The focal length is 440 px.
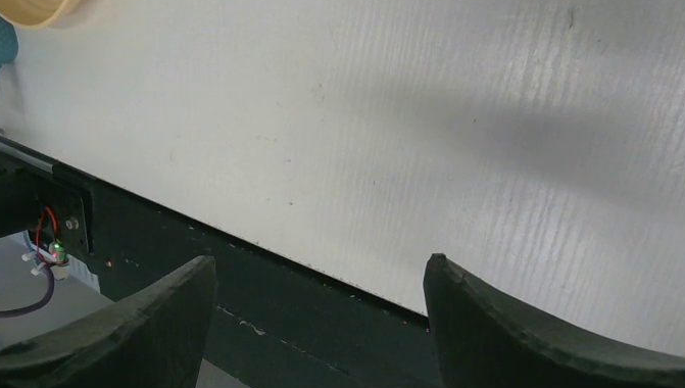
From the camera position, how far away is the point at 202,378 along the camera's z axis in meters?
0.41

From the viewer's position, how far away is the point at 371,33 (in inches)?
9.32

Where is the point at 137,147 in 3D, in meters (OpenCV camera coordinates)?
(-0.171, -0.039, 0.361)

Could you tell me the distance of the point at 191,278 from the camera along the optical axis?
0.12 meters

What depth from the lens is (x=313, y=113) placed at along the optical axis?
267 mm

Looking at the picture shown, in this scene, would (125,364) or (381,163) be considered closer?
(125,364)

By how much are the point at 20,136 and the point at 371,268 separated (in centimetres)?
42.1

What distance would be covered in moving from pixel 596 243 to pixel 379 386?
0.551 feet

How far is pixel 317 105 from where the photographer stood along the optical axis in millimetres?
264

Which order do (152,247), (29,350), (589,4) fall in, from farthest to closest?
(152,247) > (589,4) > (29,350)

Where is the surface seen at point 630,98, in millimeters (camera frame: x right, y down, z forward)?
(120, -40, 189)

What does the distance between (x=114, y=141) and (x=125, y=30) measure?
95 mm

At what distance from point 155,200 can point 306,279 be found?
15.6 centimetres

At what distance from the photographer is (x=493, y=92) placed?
214 millimetres

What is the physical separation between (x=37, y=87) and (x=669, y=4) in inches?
19.09

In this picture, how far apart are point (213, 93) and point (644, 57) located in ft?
0.79

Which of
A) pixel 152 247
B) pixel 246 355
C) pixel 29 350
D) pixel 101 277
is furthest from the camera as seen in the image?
pixel 101 277

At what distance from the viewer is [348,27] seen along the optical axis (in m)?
0.24

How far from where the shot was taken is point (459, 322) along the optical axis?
11.3 centimetres

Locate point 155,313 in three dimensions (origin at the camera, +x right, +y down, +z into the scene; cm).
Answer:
(-4.0, 2.6, 9.2)

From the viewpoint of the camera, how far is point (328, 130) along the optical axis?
0.869 ft

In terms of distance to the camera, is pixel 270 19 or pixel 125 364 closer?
pixel 125 364
